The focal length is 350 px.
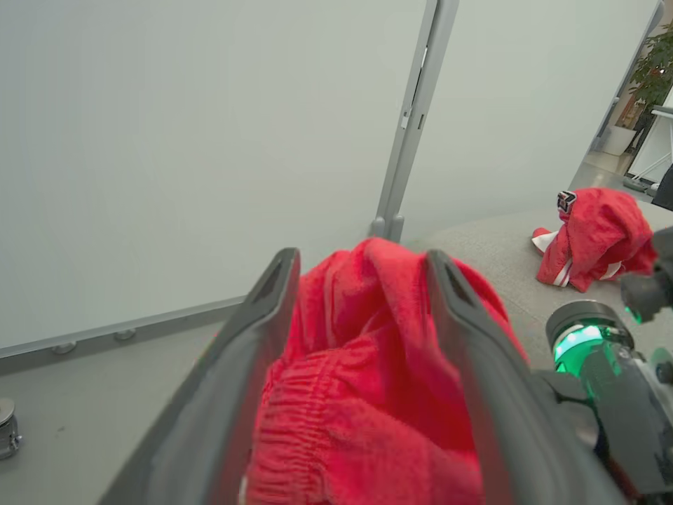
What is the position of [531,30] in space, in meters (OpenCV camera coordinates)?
(0.493, -0.563, 0.810)

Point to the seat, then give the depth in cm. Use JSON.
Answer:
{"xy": [498, 245], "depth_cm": 56.9}

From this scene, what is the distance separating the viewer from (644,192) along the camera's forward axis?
9.160ft

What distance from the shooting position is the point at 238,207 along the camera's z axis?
65.3cm

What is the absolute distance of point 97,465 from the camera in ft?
1.686

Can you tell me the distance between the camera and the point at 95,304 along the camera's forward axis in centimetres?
60.6

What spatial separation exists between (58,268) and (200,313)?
0.318 m

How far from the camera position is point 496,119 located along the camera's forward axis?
920 millimetres

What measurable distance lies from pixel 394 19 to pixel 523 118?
588mm

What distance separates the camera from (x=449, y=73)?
753 mm

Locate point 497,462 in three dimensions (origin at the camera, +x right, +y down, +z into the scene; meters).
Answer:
(0.029, 0.038, 0.060)

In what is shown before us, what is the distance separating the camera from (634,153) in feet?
10.472

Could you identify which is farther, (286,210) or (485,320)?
(286,210)

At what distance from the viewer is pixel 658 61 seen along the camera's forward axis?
116.31 inches

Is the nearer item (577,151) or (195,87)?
(195,87)

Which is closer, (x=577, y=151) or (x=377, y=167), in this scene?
(x=377, y=167)

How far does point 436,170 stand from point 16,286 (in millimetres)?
889

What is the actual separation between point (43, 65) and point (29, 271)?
11.85 inches
